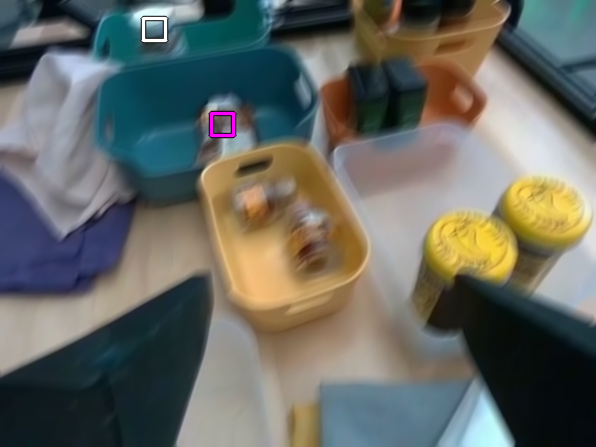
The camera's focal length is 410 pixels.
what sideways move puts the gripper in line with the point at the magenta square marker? 9 cm to the left
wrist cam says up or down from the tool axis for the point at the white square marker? up
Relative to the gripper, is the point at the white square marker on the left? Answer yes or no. yes
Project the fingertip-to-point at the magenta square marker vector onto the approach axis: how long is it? about 36 cm
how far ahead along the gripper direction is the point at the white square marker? about 39 cm
